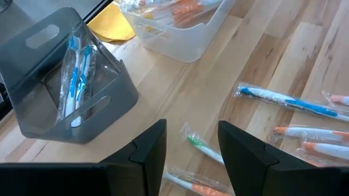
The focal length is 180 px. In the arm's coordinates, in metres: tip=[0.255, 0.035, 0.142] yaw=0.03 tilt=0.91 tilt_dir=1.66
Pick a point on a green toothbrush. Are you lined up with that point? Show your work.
Green toothbrush: pixel (206, 149)
Going straight down, the gripper lands at: (193, 170)
Error right in the picture ≈ 0.018 m
Error up in the picture ≈ 0.023 m
Picture right, in the arm's axes = (cos(yaw), sin(yaw)) = (cos(0.03), sin(0.03)) = (1.000, 0.030)
Picture up, in the arm's axes = (-sin(yaw), cos(yaw)) = (-0.030, 1.000)
Move = error right × picture right + error up × picture up = 0.018 × (1.000, 0.030) + 0.023 × (-0.030, 1.000) = (0.017, 0.024) m
Target = tip + move = (0.255, 0.035) + (0.017, 0.024) = (0.272, 0.059) m
Distance to move = √(0.017² + 0.024²) = 0.029 m
Lined up (within 0.02 m)? 0.029 ≥ 0.02, so no
